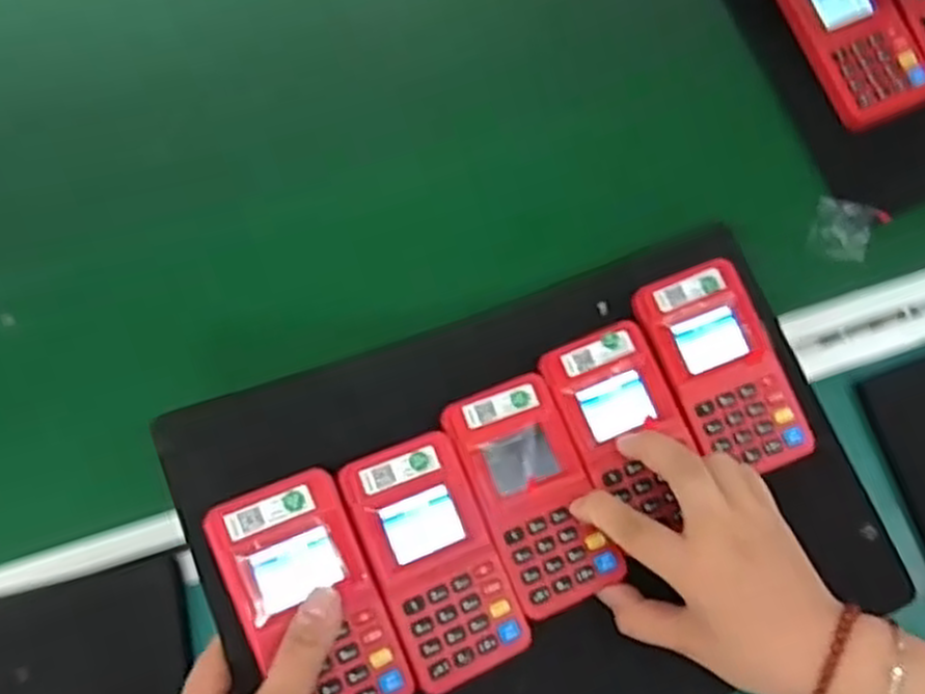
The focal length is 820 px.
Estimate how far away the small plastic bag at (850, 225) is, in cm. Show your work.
Endpoints: (817, 202), (891, 222)
Actual span ≈ 4.8 cm
Span in the image = √((891 − 817)² + (222 − 202)²) = 77 px
Distance = focal length × actual span / span in the image = 820 × 4.8 / 77 = 51.1 cm
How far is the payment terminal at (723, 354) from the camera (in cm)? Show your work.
Endpoints: (678, 274), (774, 471)
Actual span ≈ 12.7 cm
Span in the image = √((774 − 678)² + (471 − 274)²) = 219 px
Distance = focal length × actual span / span in the image = 820 × 12.7 / 219 = 47.6 cm
